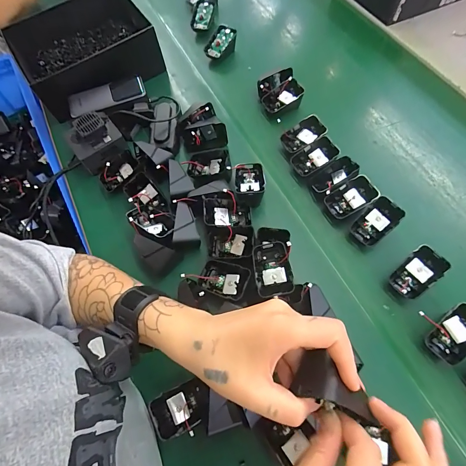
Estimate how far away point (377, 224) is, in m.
0.423
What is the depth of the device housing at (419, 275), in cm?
39.5
